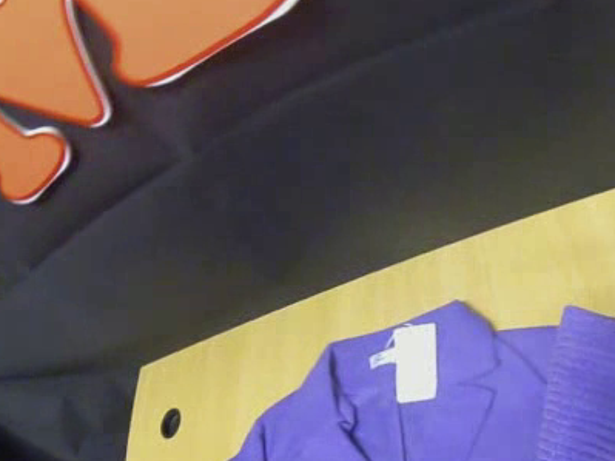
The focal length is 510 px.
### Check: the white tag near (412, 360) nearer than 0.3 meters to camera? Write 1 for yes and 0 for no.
0

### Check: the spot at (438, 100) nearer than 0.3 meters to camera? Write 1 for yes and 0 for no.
0

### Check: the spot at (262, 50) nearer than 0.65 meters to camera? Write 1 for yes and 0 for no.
1

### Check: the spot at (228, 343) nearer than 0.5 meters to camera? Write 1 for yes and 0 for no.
0

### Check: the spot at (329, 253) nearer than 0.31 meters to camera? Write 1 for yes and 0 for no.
0

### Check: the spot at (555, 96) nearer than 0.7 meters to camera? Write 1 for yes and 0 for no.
1

